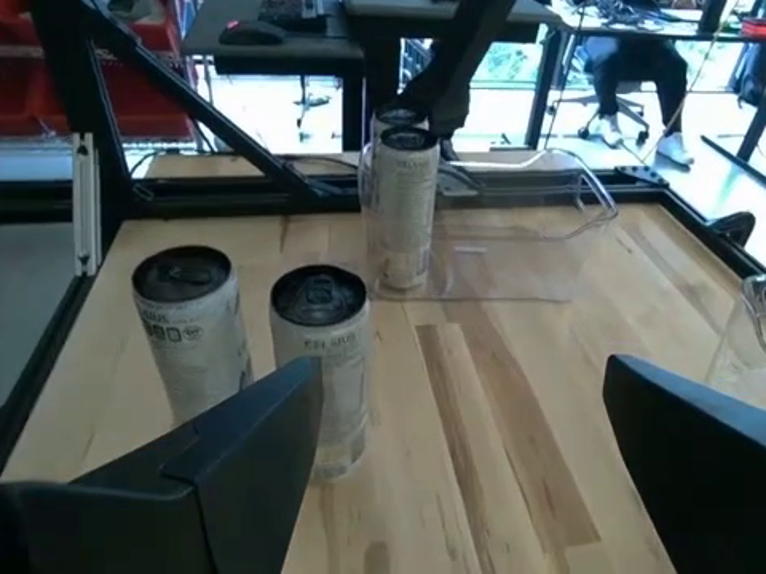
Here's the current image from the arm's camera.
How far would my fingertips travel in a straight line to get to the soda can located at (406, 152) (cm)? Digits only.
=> 37.0
